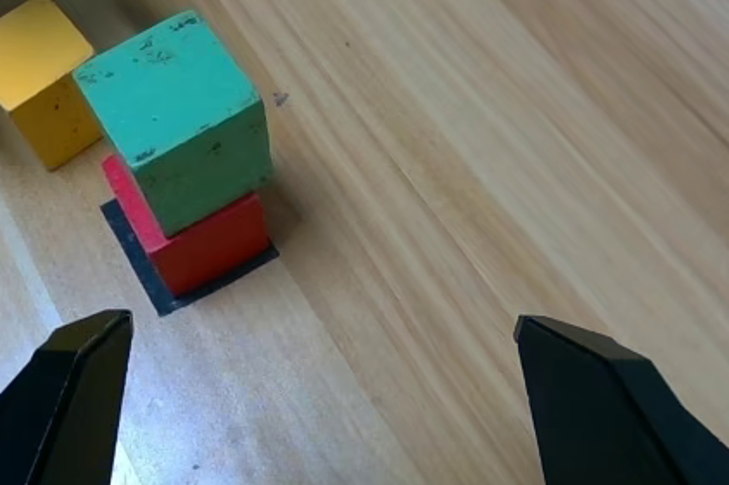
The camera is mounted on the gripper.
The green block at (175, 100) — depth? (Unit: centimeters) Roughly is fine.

18 cm.

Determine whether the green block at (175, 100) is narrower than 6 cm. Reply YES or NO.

YES.

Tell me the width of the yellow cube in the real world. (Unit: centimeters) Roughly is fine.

4 cm.

